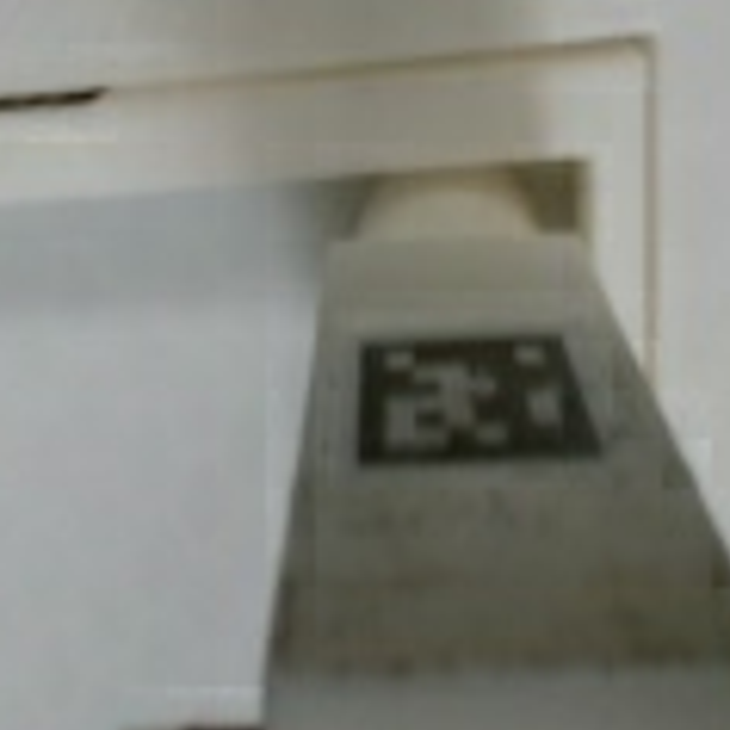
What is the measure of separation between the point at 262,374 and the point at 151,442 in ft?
0.062

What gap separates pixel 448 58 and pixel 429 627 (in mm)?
64

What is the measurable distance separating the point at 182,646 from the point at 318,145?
0.062 metres

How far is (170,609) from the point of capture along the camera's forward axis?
6.33 inches

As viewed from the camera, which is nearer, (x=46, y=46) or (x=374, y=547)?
(x=374, y=547)

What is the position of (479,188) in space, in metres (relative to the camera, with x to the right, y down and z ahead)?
(0.015, -0.013, 0.125)

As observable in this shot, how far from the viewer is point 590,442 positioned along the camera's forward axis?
7.8 centimetres

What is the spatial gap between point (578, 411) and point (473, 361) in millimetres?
11

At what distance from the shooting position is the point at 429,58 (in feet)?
0.389

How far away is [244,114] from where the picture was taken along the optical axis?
0.400 ft

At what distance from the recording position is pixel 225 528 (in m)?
0.158

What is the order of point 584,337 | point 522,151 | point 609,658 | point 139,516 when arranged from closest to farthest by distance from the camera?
point 609,658, point 584,337, point 522,151, point 139,516

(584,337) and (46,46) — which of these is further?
(46,46)

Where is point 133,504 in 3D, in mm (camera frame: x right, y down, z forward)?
(-37, 12, 158)

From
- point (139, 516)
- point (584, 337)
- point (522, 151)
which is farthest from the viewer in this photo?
point (139, 516)

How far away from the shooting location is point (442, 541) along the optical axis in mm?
69

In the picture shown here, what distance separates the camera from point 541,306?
0.097 metres

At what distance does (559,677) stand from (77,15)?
85mm

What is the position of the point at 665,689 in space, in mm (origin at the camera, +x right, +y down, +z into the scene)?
(19, 11, 60)

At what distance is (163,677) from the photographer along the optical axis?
0.163 meters

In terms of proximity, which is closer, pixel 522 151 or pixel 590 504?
pixel 590 504

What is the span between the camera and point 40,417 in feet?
0.515
